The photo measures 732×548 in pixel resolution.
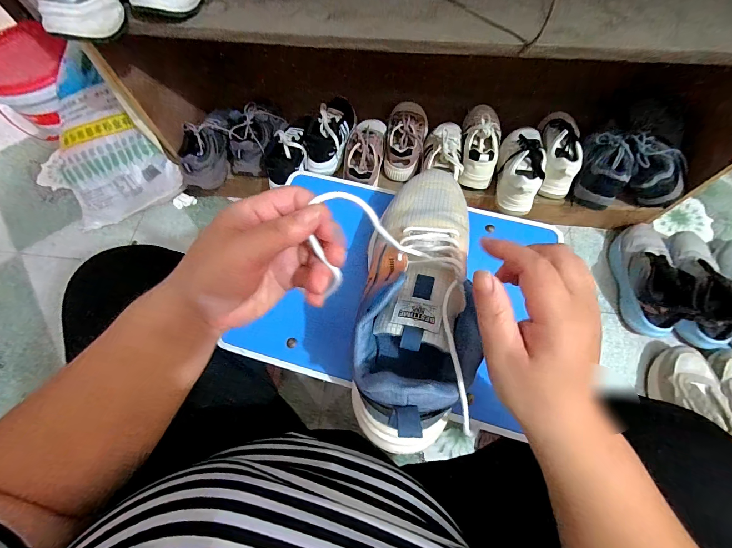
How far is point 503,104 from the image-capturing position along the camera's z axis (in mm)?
905

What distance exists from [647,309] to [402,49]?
766mm

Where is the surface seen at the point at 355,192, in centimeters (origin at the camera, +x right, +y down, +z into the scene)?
(-1.3, -10.3, 39.8)

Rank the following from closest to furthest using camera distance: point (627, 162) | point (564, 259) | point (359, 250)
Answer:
point (564, 259), point (359, 250), point (627, 162)

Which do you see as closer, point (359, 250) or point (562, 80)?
point (359, 250)

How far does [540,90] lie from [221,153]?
2.821ft

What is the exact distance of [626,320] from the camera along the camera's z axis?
2.516ft

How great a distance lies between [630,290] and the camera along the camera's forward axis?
0.763 m

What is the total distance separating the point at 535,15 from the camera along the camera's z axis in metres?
0.502

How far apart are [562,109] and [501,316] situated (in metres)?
0.922

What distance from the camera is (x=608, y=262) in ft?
2.743

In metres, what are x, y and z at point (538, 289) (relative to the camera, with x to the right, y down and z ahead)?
(0.100, 0.009, 0.183)

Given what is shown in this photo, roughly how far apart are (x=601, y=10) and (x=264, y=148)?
686 millimetres

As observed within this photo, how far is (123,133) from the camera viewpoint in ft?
2.522

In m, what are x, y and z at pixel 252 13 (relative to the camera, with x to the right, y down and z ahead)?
(-0.187, -0.432, 0.523)

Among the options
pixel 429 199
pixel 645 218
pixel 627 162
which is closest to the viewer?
pixel 429 199

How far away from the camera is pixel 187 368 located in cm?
22.6

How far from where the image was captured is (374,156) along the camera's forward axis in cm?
74.7

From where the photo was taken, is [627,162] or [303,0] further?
[627,162]

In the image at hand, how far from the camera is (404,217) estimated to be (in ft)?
1.049

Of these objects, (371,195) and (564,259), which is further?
(371,195)

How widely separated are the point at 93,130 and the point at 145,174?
139 millimetres

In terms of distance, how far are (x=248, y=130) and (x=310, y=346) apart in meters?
0.656
